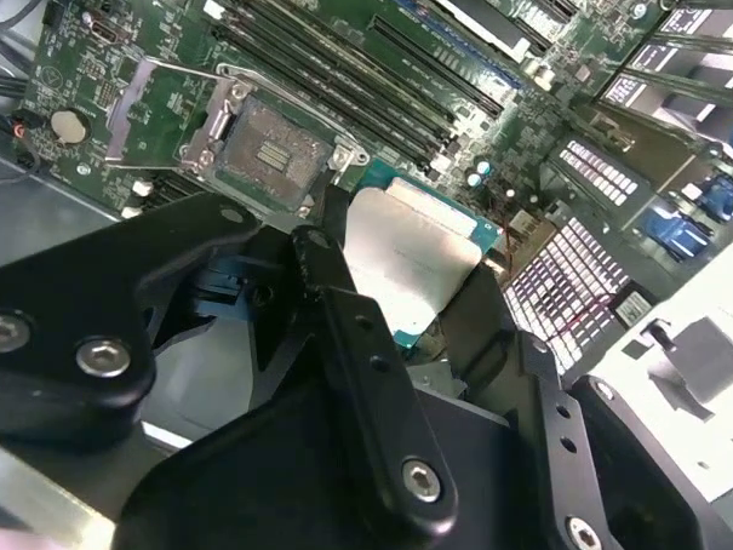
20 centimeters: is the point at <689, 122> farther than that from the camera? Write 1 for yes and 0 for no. 1
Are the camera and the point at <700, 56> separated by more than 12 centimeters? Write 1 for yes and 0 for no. 1
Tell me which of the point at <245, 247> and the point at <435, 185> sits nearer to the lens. The point at <245, 247>
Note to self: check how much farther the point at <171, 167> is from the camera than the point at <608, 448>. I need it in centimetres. 20.5 centimeters
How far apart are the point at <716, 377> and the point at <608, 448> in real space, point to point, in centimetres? 17.6 centimeters
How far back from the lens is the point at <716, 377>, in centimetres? 23.1 centimeters
